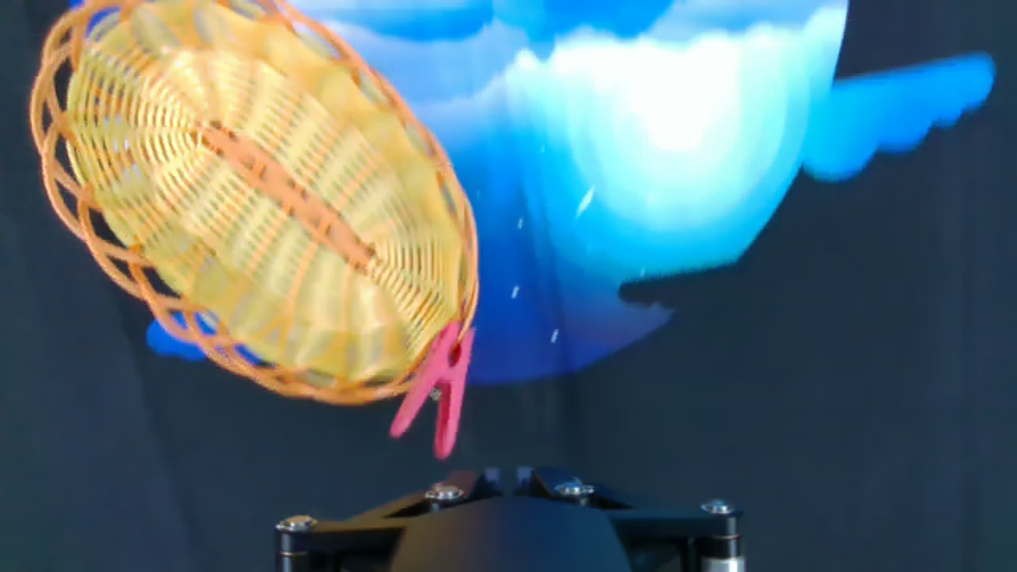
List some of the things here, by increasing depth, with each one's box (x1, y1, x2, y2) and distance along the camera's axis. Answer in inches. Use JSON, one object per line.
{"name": "pink clothespin", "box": [389, 323, 474, 459], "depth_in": 12.9}
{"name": "yellow wicker basket", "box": [30, 0, 478, 404], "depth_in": 13.7}

